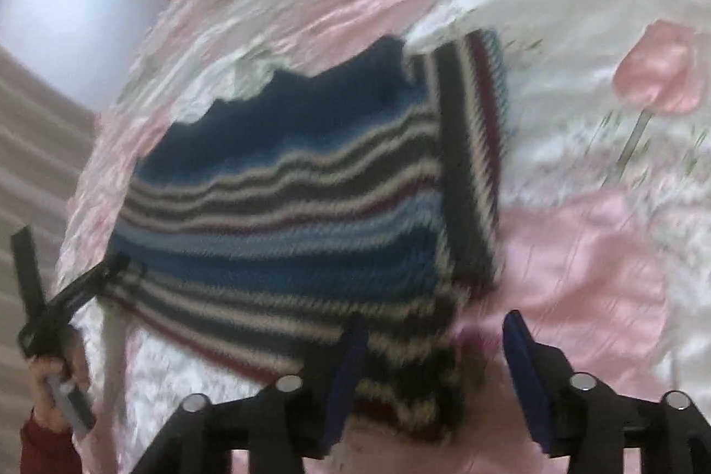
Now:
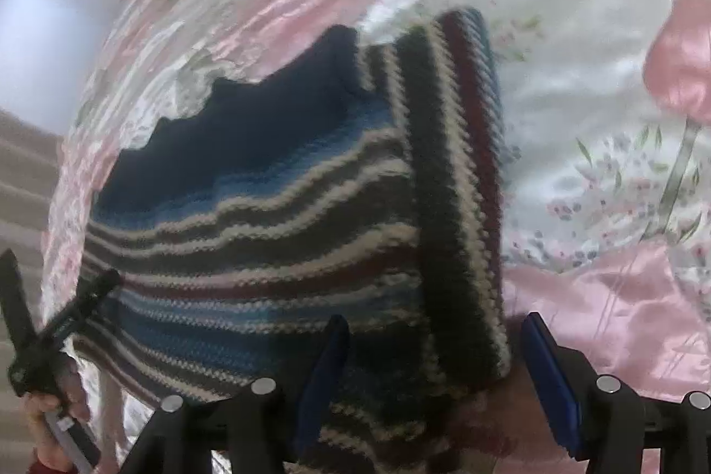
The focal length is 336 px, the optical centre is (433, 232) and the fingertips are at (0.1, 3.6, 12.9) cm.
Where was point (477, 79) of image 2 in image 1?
[491, 82]
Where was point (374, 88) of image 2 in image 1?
[415, 83]
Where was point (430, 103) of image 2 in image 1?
[457, 94]
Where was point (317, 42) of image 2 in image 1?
[370, 48]
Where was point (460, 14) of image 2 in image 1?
[483, 35]
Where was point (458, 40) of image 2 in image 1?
[480, 55]
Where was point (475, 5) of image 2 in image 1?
[495, 29]
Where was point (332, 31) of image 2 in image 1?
[383, 40]
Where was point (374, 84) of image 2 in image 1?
[416, 80]
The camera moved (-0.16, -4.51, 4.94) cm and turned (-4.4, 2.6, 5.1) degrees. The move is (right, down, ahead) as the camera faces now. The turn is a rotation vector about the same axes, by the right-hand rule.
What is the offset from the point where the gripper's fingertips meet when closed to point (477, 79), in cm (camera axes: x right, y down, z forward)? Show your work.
In image 1: (491, 82)
Lens distortion: too large to triangulate
Estimated depth: about 13.5 cm
Right of the camera: about 1.9 cm
Down from the camera: about -6.7 cm
Offset = (right, down, depth) - fingertips = (1.9, -6.7, 13.5) - (0.1, 3.6, 12.9) = (1.8, -10.3, 0.6) cm
Between the fingers? no
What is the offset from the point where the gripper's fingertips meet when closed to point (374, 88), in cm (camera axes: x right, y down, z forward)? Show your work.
In image 1: (415, 83)
Lens distortion: too large to triangulate
Estimated depth: about 15.8 cm
Right of the camera: about -3.0 cm
Down from the camera: about -7.3 cm
Offset = (right, down, depth) - fingertips = (-3.0, -7.3, 15.8) - (0.1, 3.6, 12.9) = (-3.1, -10.9, 2.9) cm
Between the fingers? no
